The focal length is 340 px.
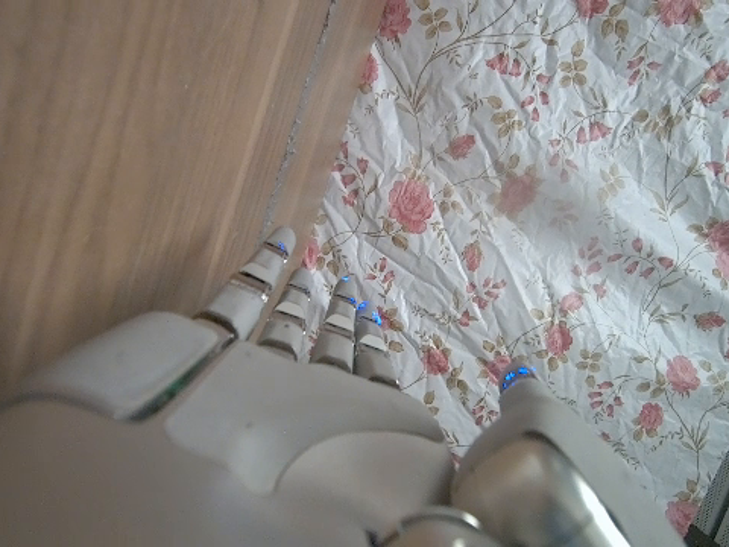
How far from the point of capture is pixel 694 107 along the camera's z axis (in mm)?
533

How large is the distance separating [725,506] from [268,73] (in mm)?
1751

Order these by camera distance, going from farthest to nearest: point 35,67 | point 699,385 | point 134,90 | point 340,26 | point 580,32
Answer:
point 699,385 > point 580,32 > point 340,26 > point 134,90 > point 35,67

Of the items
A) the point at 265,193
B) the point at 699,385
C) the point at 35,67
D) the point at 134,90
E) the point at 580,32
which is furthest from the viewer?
the point at 699,385

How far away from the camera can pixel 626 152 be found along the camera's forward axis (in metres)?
0.55

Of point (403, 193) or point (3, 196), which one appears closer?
point (3, 196)

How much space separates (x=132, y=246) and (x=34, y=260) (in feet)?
0.14

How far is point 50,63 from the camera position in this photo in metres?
0.09

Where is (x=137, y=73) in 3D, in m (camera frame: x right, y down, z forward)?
(-0.076, -0.061, 0.116)

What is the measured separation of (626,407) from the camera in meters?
0.58

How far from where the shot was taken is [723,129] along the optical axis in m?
0.53

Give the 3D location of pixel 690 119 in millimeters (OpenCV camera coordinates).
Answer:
(507, -221, 536)

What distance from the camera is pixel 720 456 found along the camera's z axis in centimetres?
59.5

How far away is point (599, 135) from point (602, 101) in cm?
4.8

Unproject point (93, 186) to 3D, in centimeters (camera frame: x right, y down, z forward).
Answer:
(-8.8, -2.6, 11.2)

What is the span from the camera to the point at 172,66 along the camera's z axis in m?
0.13

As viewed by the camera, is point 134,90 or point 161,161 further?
point 161,161

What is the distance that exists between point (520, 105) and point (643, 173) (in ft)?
0.75

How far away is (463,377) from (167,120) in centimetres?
55.9

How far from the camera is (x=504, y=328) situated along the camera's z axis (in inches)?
22.54

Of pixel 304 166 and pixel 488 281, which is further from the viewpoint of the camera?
pixel 488 281

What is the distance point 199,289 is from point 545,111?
0.57m

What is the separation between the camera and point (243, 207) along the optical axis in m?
0.24
